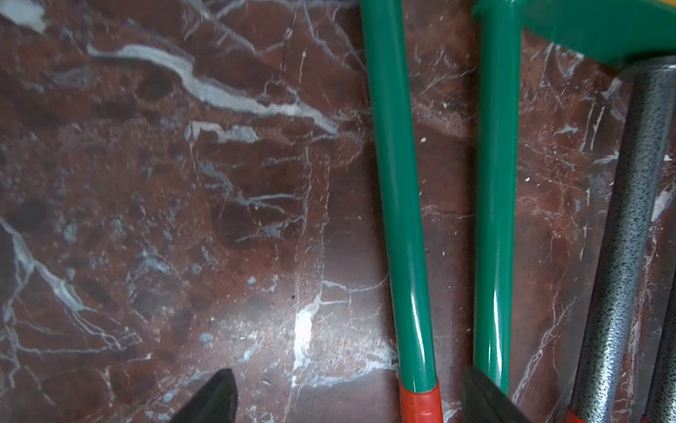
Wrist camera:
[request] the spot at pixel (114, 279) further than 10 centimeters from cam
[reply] yes
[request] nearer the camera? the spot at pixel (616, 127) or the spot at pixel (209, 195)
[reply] the spot at pixel (209, 195)
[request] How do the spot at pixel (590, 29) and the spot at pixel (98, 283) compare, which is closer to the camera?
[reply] the spot at pixel (98, 283)
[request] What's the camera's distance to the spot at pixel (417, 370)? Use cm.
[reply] 17.3 centimeters
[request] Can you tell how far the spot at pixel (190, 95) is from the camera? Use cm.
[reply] 16.0 centimeters
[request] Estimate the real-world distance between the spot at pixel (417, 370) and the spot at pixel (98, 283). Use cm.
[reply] 17.8 centimeters
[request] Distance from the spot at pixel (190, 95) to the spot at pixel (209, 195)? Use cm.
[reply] 4.9 centimeters
